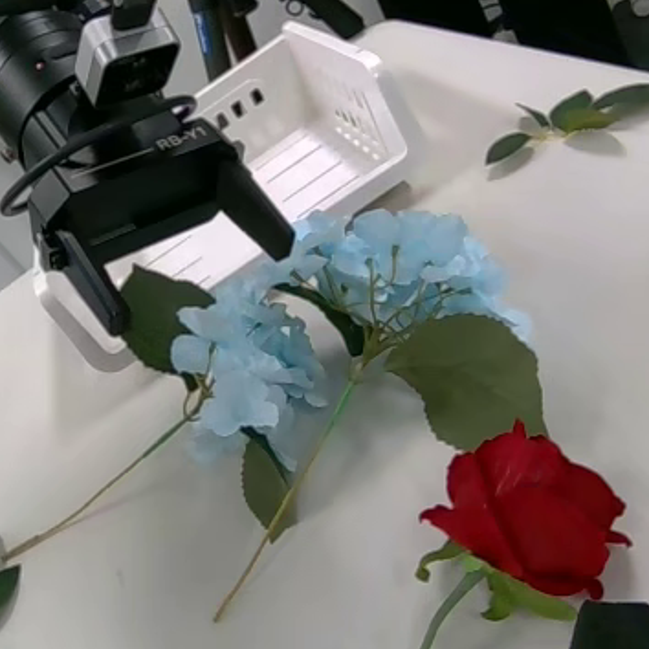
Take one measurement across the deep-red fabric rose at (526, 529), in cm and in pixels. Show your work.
True size ≈ 5.9 cm
Edges: (502, 571), (567, 458)
Size in the image = √((567 - 502)² + (571 - 458)²) = 130 px
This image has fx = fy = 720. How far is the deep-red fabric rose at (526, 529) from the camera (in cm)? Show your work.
Distance from the camera = focal length · true size / size in the image = 720 · 5.9 / 130 = 32.7 cm
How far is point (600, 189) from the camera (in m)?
0.527
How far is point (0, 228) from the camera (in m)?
2.312
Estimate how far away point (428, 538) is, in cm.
39.8
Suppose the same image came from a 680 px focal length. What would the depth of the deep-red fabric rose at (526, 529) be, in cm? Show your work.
Distance from the camera = focal length · true size / size in the image = 680 · 5.9 / 130 = 30.9 cm
